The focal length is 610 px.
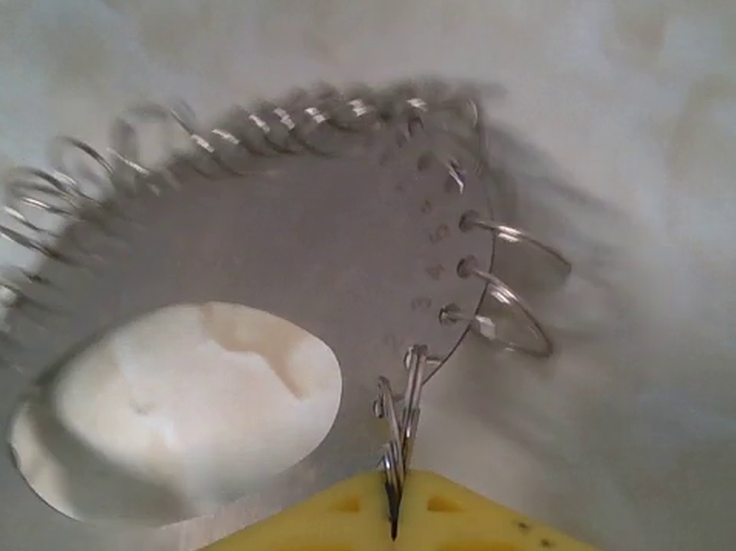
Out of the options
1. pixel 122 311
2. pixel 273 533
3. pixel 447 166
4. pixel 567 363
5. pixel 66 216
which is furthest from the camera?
pixel 66 216

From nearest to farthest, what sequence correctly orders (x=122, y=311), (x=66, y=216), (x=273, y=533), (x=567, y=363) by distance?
1. (x=273, y=533)
2. (x=567, y=363)
3. (x=122, y=311)
4. (x=66, y=216)

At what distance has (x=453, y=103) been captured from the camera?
0.14 m

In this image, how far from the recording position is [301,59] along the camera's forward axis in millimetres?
175

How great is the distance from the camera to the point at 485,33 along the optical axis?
14.7cm

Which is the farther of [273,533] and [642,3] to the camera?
[642,3]

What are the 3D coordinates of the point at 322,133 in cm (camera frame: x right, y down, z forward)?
(-1.2, -3.8, 16.2)

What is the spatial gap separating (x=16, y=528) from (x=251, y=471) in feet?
0.27

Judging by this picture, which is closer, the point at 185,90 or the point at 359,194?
the point at 359,194

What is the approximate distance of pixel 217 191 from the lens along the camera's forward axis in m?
0.17

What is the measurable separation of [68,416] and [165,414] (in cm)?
3.8

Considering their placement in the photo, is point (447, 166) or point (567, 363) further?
point (447, 166)

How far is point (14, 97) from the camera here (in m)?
0.24

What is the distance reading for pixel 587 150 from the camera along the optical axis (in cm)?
12.7

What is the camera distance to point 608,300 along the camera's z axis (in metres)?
0.12

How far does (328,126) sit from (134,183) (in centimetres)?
7.0

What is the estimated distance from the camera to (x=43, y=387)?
188mm

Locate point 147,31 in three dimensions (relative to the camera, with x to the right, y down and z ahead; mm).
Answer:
(-77, -86, 215)

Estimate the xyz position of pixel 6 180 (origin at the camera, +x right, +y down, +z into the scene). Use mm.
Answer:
(-135, -35, 230)

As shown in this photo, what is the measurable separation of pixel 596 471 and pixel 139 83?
0.608 ft

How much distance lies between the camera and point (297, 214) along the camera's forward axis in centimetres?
15.8

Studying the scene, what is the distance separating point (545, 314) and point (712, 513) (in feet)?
0.15
